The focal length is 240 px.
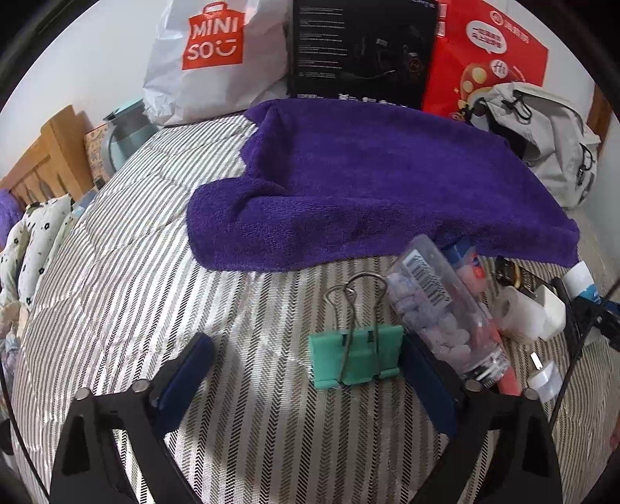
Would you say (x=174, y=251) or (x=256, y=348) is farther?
(x=174, y=251)

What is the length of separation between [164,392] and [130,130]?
45.8 cm

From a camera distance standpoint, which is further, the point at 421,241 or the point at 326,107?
the point at 326,107

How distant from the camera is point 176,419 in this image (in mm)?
65

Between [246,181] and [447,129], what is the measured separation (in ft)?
0.951

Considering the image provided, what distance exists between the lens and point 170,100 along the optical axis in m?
0.246

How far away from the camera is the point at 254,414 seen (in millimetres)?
93

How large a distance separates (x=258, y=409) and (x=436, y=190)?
0.212 m

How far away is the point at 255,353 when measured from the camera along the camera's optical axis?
111mm

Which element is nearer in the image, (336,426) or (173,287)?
(336,426)

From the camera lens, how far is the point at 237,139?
247 millimetres

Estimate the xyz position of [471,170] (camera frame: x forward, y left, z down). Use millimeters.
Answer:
(213, -195, -116)

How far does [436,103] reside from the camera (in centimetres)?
26.7

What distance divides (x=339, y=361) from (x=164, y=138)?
14.80 inches

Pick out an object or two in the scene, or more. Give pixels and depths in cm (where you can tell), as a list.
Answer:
- black box [360,50]
- wooden headboard [43,155]
- purple towel [388,194]: 17.5 cm
- white shopping bag [217,58]
- green binder clip [357,359]: 9.8 cm
- red box [488,58]

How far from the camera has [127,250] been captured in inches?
5.91

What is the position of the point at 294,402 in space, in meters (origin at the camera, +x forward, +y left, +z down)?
(0.097, 0.005, 0.061)

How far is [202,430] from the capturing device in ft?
0.281
